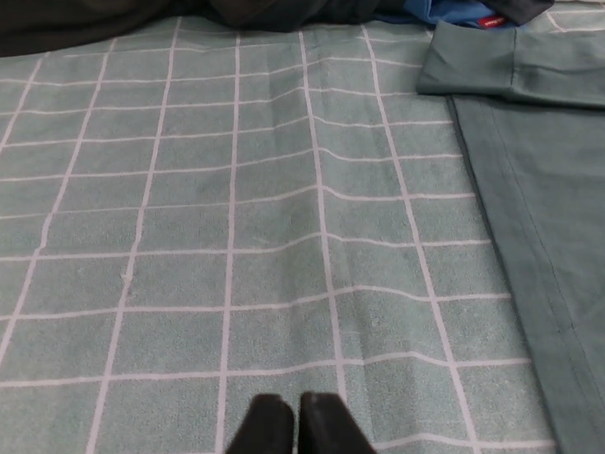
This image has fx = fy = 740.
Operator: Can you tell me which is farther away, point column 537, row 110 or point column 132, row 215?
Robot: Point column 537, row 110.
Operator: Distance from camera: which is greater, point column 590, row 449 or point column 234, row 336?
Robot: Point column 234, row 336.
Operator: how far away is point column 597, row 7 from the camera in this shot
Robot: 599 mm.
Operator: How far would I have to move to get from point column 132, row 215 to point column 597, row 7 in a straight line?
Robot: 415 mm.
Operator: What distance separates point column 555, row 212 from the camera?
Robot: 379 mm.
Operator: Distance of point column 238, row 203 from camera < 500 mm?
Robot: Yes.
Operator: How far would I have to move to get from point column 537, row 110 to point column 555, row 212 in a straight line?
Robot: 104 mm.
